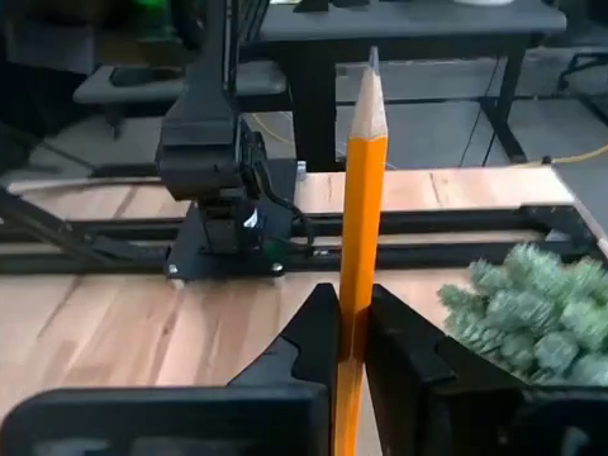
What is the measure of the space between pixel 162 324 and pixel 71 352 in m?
0.082

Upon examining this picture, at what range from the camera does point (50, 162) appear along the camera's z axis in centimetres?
229.9

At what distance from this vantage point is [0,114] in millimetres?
2134

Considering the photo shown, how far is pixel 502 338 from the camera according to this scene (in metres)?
0.227

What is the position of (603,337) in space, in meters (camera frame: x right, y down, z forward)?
(0.155, 0.057, 0.207)

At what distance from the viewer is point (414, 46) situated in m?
0.631

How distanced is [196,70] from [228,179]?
0.294 feet

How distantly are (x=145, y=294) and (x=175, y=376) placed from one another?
0.349 feet

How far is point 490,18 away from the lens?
625 mm

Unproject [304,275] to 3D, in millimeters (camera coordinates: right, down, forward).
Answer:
(1, 49, 428)

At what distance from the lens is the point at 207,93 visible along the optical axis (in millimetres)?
331

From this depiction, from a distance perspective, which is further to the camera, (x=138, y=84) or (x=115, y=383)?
(x=138, y=84)

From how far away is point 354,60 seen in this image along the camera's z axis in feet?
2.118

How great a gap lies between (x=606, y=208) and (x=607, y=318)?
6.325ft

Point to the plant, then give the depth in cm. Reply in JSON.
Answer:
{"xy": [573, 316], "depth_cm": 20.9}

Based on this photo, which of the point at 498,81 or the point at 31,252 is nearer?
the point at 31,252

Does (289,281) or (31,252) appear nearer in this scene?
(289,281)

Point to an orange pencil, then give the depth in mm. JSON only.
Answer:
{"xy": [361, 190], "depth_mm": 79}

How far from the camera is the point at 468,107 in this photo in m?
2.516
